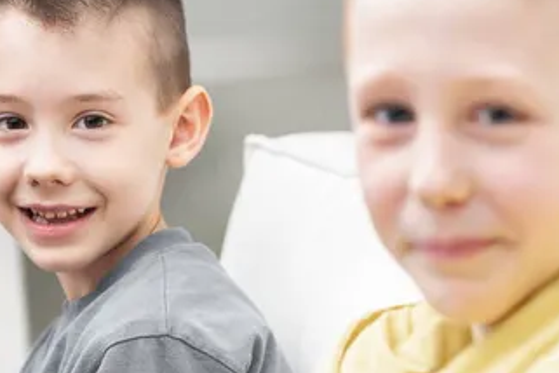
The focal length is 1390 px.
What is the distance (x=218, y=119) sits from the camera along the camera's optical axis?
6.22 ft

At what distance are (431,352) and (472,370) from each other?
0.15 feet

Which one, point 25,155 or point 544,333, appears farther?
point 25,155

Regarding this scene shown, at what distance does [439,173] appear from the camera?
58 centimetres

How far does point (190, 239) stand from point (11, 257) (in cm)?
86

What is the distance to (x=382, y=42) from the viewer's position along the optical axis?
23.3 inches

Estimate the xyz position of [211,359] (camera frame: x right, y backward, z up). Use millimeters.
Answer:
(-51, -1038, -129)

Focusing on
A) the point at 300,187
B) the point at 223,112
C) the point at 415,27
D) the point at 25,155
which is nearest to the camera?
the point at 415,27

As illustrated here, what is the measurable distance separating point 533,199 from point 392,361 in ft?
0.44

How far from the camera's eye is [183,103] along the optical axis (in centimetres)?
119

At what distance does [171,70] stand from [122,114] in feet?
0.25

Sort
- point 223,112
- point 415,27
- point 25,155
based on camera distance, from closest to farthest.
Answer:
point 415,27
point 25,155
point 223,112

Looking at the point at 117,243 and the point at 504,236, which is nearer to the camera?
the point at 504,236

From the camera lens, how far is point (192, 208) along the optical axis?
1.90 meters

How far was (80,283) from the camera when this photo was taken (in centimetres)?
120

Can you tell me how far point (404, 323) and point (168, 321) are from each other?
359 millimetres

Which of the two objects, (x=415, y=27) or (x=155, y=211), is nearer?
(x=415, y=27)

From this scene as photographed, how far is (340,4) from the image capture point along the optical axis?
6.41ft

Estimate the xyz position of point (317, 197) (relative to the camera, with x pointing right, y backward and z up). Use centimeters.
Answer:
(4, -131, -1)

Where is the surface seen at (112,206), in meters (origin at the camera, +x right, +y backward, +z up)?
(-0.14, -1.12, -0.02)

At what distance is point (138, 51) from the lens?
1133 mm

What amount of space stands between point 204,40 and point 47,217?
81 cm

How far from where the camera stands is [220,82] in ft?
6.23
